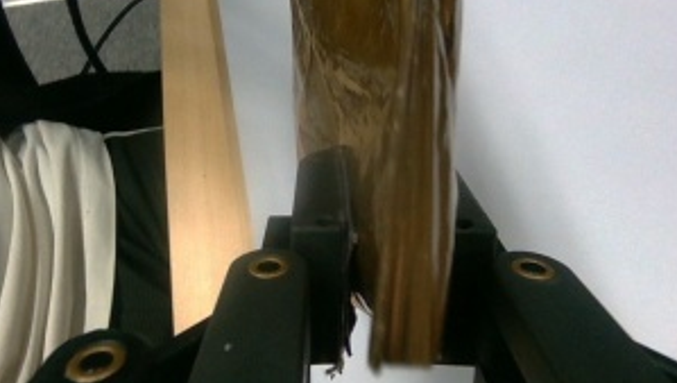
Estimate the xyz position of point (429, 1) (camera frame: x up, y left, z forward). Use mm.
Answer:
(27, -13, 70)

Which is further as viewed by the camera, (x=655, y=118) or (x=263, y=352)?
(x=655, y=118)

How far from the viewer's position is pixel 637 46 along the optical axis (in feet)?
1.151

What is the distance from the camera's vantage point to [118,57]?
3.906 ft

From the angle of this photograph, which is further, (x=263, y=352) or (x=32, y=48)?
(x=32, y=48)

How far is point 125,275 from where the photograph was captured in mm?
336

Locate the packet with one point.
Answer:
(376,69)

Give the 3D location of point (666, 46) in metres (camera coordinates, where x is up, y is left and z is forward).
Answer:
(0.103, -0.233, 0.350)

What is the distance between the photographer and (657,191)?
30.4cm

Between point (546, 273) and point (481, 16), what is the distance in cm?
33.3

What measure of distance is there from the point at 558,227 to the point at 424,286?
24.8 cm

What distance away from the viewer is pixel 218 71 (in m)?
0.363

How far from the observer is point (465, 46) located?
0.354 metres

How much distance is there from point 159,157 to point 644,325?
33.6cm

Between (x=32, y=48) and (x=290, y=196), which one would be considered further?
(x=32, y=48)

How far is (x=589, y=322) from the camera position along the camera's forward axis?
0.208 ft

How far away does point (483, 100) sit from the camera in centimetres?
33.4
